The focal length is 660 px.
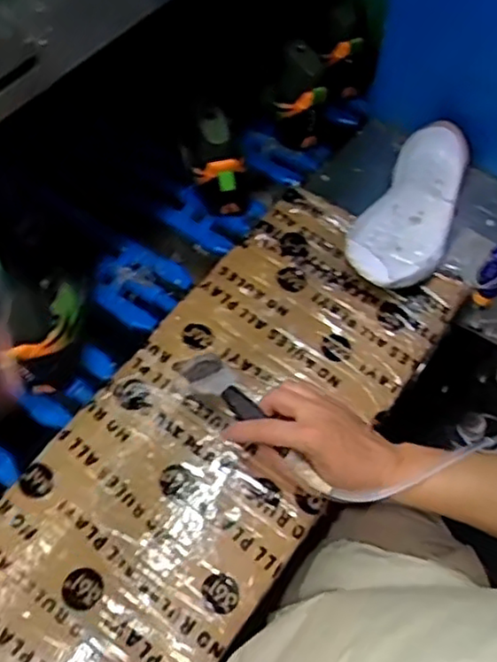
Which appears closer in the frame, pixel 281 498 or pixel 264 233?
pixel 281 498

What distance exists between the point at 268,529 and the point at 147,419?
0.15 metres

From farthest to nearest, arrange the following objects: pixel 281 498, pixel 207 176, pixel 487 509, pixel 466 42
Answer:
1. pixel 466 42
2. pixel 207 176
3. pixel 281 498
4. pixel 487 509

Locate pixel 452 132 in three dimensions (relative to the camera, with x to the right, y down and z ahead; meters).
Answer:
(0.251, -0.245, 0.804)

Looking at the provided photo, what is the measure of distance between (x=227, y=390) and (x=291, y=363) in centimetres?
10.1

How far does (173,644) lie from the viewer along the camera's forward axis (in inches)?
21.45

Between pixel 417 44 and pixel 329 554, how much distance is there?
0.66 m

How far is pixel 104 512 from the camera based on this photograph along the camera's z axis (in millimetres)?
598

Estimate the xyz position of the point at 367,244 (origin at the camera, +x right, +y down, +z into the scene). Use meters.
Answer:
(0.130, -0.094, 0.717)

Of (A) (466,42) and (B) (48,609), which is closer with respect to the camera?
(B) (48,609)

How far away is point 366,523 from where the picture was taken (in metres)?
0.70

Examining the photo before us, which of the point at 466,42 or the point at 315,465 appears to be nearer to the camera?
the point at 315,465

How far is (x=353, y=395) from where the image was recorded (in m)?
0.67

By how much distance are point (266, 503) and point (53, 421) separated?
0.778ft

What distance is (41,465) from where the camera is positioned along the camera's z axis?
2.027 feet

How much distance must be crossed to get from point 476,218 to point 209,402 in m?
0.41

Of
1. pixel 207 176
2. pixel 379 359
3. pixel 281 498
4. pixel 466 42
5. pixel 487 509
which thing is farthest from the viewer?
pixel 466 42

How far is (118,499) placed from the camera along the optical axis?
1.981 ft

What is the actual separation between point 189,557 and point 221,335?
0.730 ft

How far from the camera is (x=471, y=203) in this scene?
0.81 metres

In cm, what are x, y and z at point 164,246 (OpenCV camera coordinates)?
(-11.1, -11.2, 88.1)

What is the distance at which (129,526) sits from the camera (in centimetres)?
59.2

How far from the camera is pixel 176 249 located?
88.1 cm
